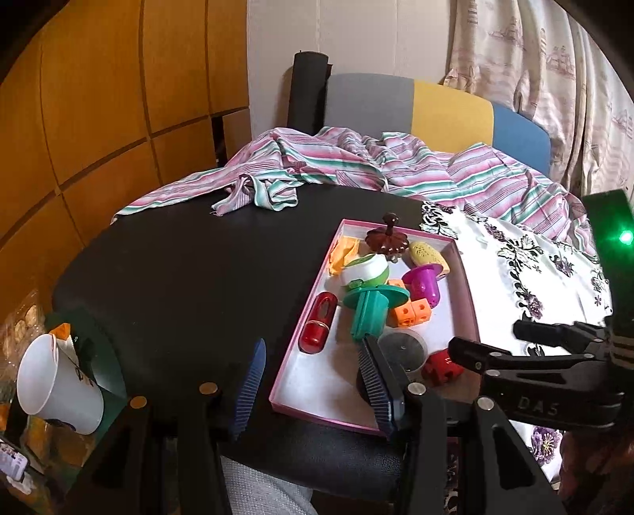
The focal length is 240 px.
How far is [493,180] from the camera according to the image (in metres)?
0.613

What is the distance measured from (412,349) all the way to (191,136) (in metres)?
1.066

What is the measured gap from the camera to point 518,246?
39.6 cm

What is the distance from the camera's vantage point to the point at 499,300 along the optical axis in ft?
0.931

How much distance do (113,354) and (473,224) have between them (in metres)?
0.684

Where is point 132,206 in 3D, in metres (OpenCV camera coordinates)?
(-0.490, -0.193, 0.513)

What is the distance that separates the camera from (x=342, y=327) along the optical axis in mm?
263

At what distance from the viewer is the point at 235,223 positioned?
43.5 cm

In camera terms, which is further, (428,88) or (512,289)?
(428,88)

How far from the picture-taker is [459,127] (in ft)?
2.413

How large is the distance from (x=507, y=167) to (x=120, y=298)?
3.725 ft

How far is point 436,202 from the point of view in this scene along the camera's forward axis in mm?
618

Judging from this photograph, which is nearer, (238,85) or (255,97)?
(238,85)

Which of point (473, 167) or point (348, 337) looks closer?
point (348, 337)

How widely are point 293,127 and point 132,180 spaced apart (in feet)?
2.556

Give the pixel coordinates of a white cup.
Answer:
(56, 384)

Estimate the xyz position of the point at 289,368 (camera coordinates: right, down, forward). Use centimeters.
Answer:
(-2.2, 8.8, 22.3)

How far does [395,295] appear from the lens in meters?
0.238
